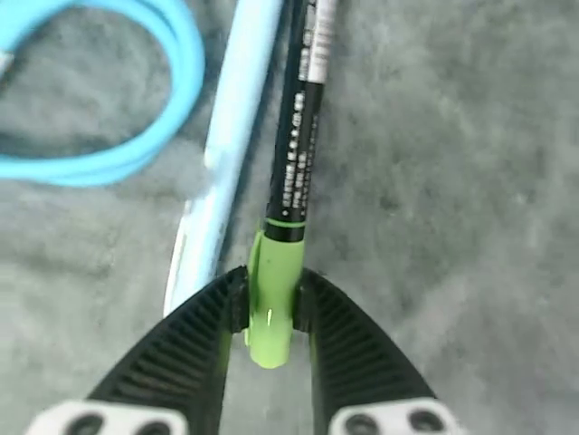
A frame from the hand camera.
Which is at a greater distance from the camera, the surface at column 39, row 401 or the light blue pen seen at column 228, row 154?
Looks like the surface at column 39, row 401.
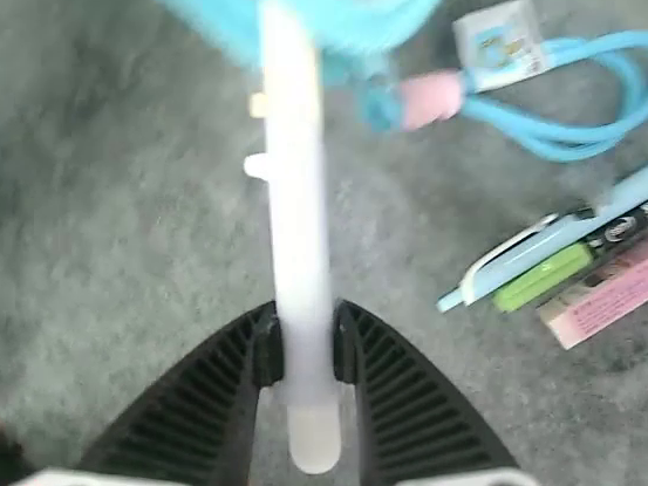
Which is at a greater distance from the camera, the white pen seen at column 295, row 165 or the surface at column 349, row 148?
Looks like the surface at column 349, row 148.
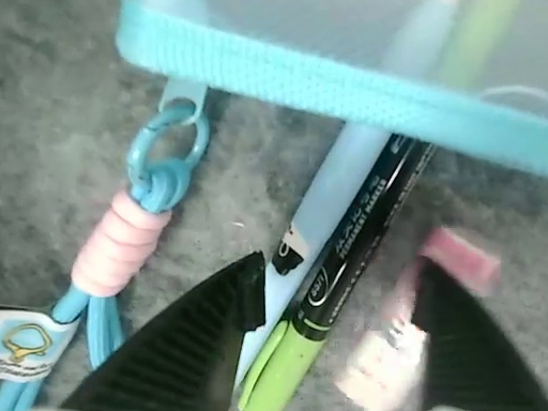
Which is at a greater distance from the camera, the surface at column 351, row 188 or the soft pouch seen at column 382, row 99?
Looks like the surface at column 351, row 188.
